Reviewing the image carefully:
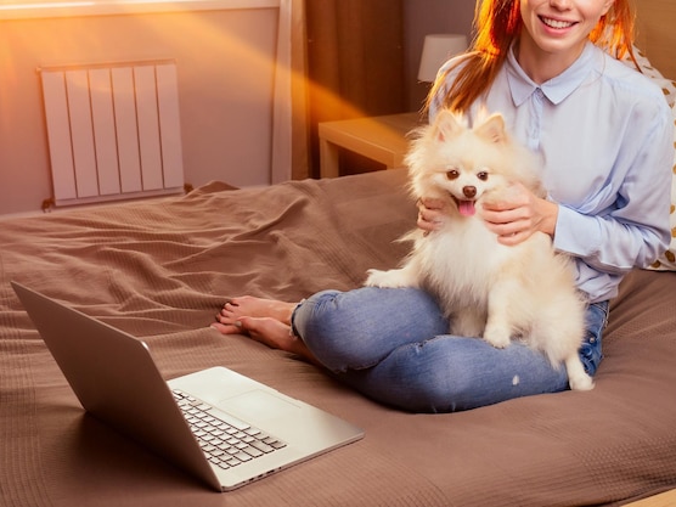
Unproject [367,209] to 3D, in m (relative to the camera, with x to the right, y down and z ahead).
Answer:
(0.08, -0.12, 2.51)

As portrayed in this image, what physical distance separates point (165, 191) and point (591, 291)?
9.55 feet

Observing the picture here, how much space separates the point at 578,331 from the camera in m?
1.62

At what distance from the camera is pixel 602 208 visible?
5.93 ft

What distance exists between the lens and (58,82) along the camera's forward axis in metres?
3.98

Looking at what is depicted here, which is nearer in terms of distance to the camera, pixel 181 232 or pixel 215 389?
pixel 215 389

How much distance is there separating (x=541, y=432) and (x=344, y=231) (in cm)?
108

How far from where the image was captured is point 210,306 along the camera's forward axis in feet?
6.67

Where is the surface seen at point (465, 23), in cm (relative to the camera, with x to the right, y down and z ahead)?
(55, -100, 394)

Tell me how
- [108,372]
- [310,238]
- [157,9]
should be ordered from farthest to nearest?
[157,9]
[310,238]
[108,372]

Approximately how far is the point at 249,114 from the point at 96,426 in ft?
10.4

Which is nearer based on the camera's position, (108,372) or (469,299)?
(108,372)

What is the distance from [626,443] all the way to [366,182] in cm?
147

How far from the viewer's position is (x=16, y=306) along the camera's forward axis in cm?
202

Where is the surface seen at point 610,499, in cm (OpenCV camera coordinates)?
(41, 37, 137)

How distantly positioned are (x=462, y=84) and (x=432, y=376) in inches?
28.2

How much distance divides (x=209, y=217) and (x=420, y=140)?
102 cm

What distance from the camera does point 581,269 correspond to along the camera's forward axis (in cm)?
179

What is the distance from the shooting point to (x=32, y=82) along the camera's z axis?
158 inches

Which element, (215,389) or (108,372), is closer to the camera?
(108,372)

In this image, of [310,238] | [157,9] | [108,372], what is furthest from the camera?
[157,9]

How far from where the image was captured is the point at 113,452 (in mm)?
1373

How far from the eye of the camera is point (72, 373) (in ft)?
4.76
